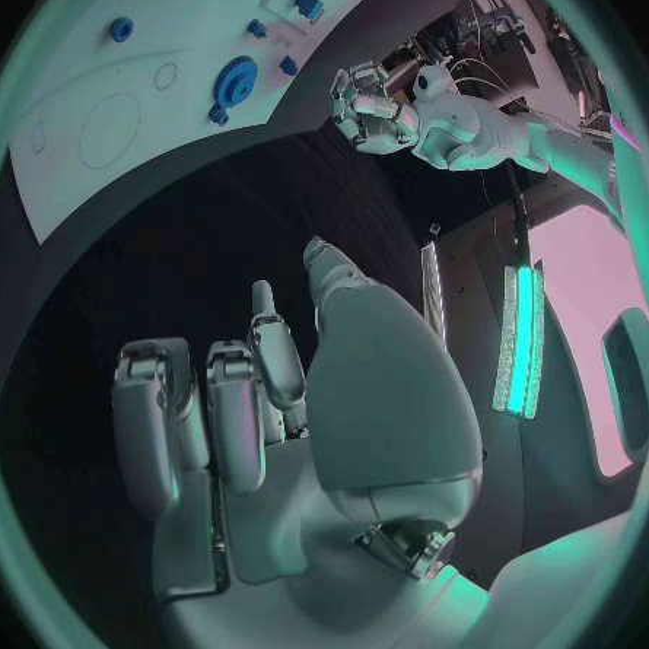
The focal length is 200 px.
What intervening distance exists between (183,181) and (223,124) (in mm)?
132

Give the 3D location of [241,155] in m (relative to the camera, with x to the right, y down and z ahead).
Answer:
(-0.194, -0.320, 0.374)

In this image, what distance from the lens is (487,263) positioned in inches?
64.52

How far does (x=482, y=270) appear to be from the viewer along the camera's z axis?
5.494 feet

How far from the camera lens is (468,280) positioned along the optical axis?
1.762 meters

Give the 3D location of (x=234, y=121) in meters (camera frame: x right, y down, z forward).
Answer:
(-0.146, -0.268, 0.237)

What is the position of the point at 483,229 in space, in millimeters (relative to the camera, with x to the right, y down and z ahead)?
(1986, -936, 1892)

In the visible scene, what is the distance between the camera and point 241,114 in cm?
23.5

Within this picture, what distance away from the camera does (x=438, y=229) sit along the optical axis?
2.519m

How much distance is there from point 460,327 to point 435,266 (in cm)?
95.8

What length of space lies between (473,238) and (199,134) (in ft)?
9.175

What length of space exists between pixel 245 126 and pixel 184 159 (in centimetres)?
12.2

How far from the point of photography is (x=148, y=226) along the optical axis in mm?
216

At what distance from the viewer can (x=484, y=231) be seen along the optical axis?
186.5 centimetres

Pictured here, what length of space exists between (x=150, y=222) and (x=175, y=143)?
0.113 m

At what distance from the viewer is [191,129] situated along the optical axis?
17.2 cm

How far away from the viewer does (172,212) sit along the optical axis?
0.251 metres
